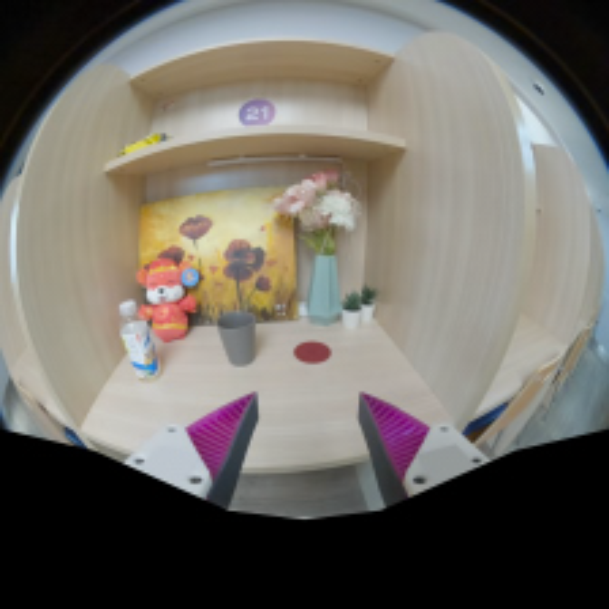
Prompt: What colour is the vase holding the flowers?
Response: The vase is a pale blue-green.

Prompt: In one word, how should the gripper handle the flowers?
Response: Gently

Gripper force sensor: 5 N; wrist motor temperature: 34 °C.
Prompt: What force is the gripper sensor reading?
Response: The gripper force sensor reads 5 N.

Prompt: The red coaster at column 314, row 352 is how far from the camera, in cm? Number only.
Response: 57.3

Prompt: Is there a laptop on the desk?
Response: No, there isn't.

